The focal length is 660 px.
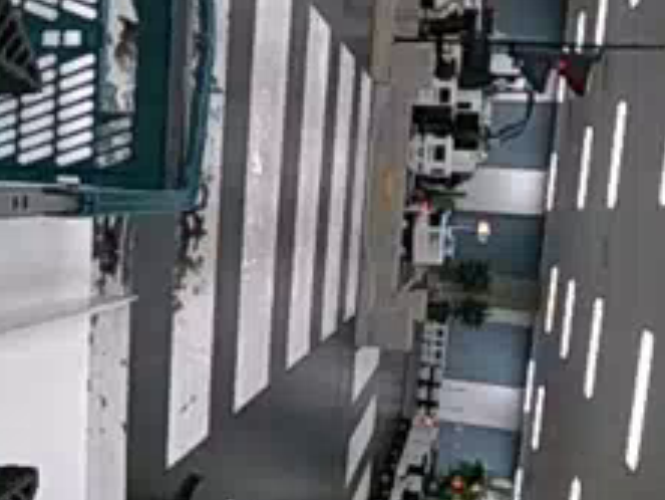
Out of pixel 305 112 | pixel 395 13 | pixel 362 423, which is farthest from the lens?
pixel 362 423

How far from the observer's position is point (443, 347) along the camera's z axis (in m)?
14.143

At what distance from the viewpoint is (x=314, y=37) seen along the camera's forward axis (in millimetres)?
4086

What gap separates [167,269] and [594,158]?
8.420 meters

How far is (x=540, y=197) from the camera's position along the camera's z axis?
13709 mm

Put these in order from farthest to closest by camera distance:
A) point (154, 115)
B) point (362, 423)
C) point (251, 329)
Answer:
1. point (362, 423)
2. point (251, 329)
3. point (154, 115)

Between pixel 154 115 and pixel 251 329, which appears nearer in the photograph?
pixel 154 115

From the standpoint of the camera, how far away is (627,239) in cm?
724.8

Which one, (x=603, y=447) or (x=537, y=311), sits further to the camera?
(x=537, y=311)

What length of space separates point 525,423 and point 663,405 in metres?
8.811

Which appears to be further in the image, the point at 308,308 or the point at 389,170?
the point at 389,170

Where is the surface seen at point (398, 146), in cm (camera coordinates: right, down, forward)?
(72.1, -115.4, 743.2)

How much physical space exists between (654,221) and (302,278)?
3.772 meters

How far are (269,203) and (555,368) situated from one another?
29.060 ft

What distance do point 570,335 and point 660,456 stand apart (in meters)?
4.726

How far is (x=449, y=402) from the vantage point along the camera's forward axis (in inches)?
562.06

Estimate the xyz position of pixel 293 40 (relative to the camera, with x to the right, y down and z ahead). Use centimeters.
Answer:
(-22.5, -115.9, 366.6)

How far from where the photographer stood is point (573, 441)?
28.619 ft

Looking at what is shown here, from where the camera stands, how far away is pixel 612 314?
749.0cm

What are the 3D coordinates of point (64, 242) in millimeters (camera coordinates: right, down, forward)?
(-221, -6, 522)

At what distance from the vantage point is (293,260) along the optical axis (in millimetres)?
4044

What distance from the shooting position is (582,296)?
30.931 feet

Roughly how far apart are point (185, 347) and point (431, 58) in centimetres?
483.4
